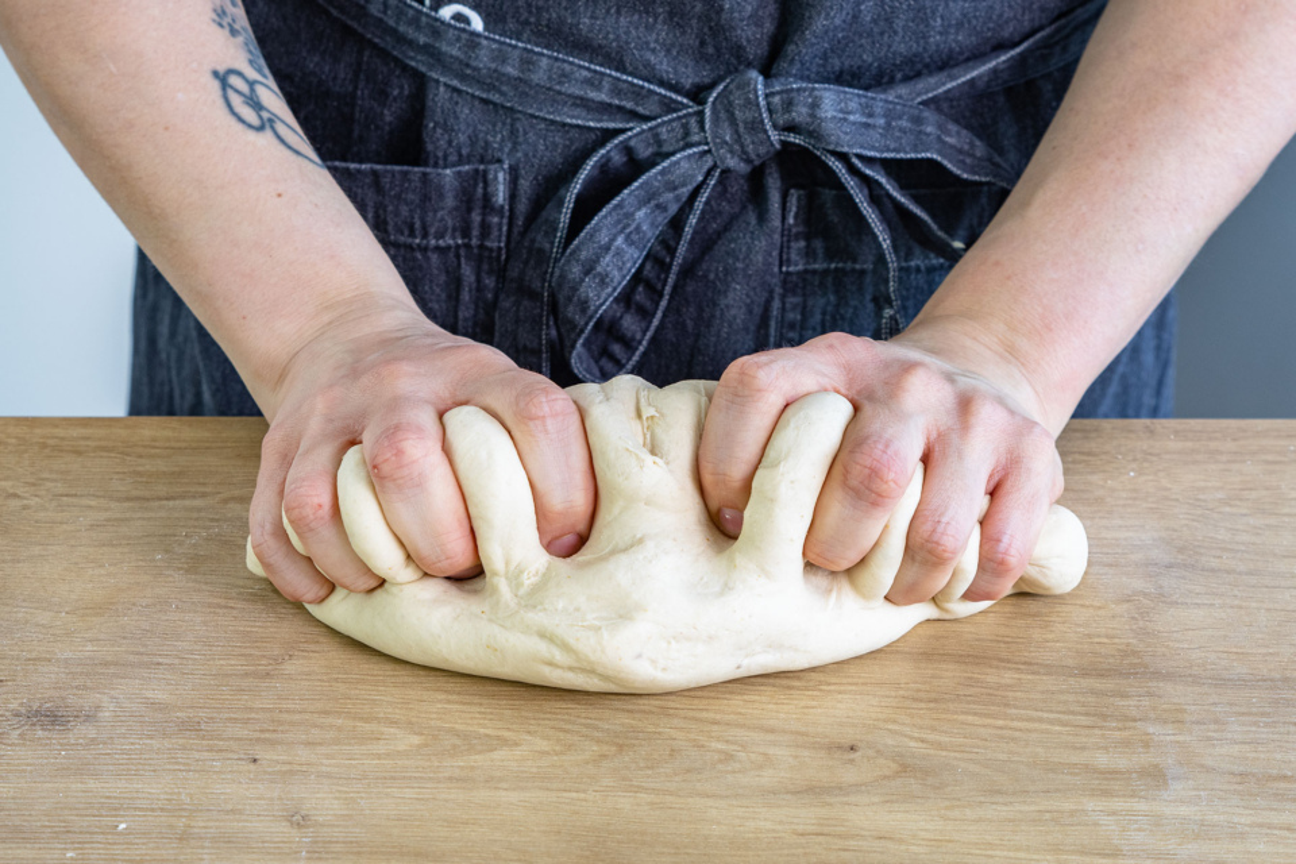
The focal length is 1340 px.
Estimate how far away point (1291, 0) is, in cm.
50.4
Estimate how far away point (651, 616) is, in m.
0.421
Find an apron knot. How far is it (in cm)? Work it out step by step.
Location: (740, 123)
Edges: (739, 72), (741, 173)
Apparent size = √((741 − 739)² + (173 − 72)²) = 101 px
Physical size ≈ 4.1 cm
Distance from the camera = focal length × physical size / apparent size = 1340 × 4.1 / 101 = 54.4 cm
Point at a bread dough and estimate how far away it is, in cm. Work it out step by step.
Location: (652, 558)
Edges: (254, 564), (1084, 551)
Apparent size = √((1084 − 254)² + (564 − 551)²) = 830 px
Physical size ≈ 26.6 cm
Distance from the camera = focal length × physical size / apparent size = 1340 × 26.6 / 830 = 42.9 cm
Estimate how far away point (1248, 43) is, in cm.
50.6
